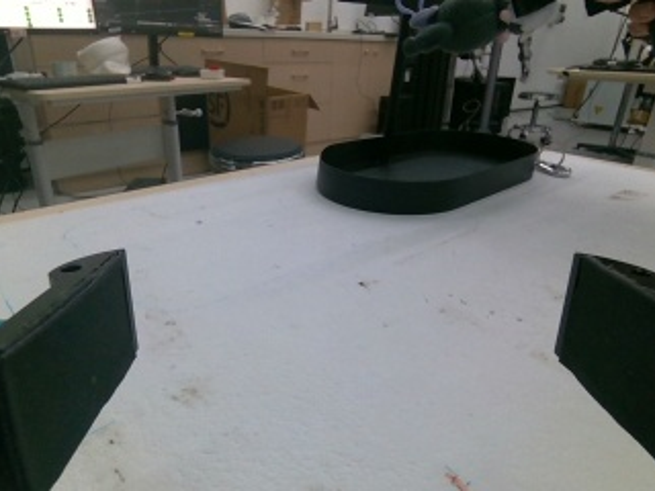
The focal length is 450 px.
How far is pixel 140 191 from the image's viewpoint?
1.392ft

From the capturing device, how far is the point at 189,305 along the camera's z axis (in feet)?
0.810

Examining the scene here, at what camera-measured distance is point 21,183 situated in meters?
2.338

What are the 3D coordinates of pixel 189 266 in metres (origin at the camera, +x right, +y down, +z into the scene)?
(-0.092, 0.014, 0.289)

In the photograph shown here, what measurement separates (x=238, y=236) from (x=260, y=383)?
16.3 cm

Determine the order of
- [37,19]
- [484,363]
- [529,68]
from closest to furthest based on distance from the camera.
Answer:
[484,363] → [37,19] → [529,68]

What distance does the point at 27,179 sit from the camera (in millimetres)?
2347

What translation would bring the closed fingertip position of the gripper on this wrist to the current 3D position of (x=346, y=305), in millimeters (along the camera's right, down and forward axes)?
(8, 27, 141)

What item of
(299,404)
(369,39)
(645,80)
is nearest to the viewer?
(299,404)

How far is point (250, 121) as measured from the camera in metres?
2.342

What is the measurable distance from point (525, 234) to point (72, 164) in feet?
5.997

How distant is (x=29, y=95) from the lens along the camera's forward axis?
46.90 inches

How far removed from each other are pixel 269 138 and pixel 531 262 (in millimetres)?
1349

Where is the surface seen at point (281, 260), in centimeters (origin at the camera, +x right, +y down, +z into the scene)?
(-3.2, 1.0, 30.3)

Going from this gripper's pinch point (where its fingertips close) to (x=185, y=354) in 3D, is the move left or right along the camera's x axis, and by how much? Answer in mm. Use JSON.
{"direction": "left", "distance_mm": 71}

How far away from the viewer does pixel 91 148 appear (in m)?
1.761

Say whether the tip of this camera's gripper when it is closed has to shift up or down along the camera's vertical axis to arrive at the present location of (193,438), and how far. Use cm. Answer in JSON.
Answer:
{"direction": "down", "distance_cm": 6.6}

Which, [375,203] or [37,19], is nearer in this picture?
[375,203]

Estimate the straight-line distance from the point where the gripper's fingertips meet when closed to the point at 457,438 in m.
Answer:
0.100

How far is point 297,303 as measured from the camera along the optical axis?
254 millimetres

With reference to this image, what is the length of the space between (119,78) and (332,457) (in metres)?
1.592

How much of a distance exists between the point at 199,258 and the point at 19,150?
257.9 cm

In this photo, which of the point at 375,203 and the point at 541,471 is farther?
the point at 375,203

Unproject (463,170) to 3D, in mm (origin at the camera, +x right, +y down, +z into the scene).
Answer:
(161, -89, 539)

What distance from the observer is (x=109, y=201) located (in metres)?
0.397

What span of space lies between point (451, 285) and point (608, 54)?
4.734 m
